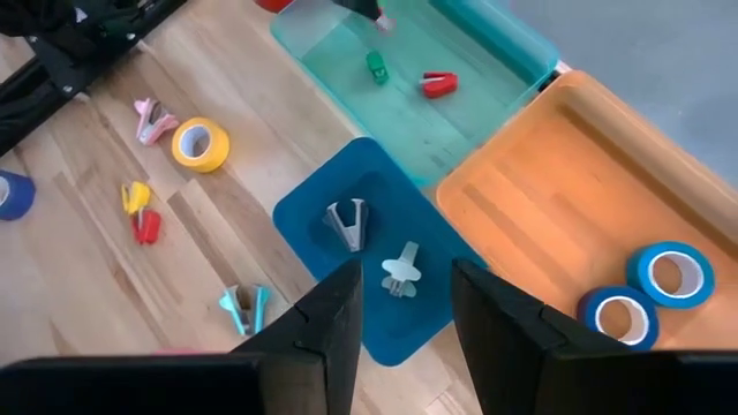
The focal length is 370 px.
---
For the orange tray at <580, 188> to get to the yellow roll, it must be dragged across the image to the left.
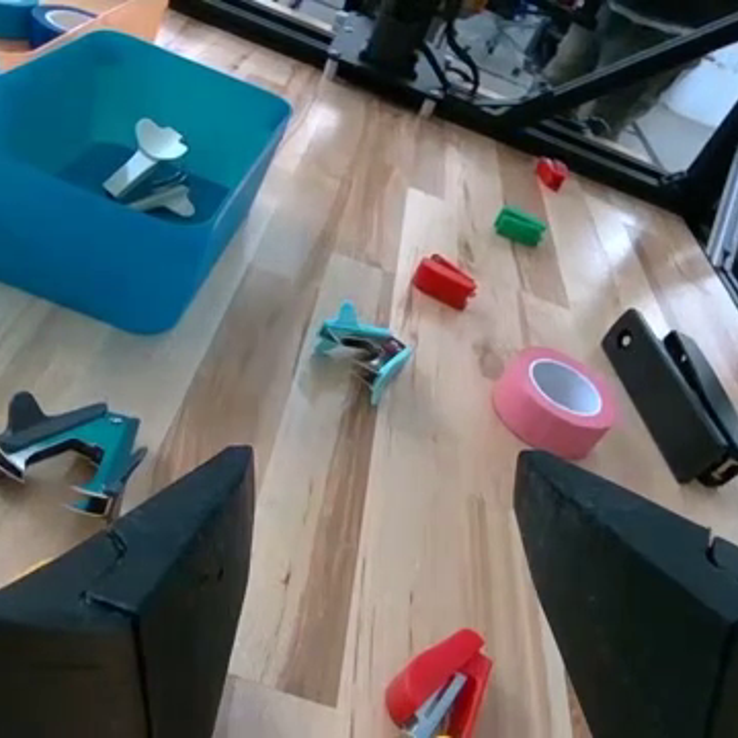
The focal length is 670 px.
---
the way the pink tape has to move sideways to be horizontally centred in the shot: left.
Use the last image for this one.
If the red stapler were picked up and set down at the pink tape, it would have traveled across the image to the right.
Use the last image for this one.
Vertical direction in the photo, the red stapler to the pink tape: up.
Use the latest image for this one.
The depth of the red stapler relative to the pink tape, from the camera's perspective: closer.
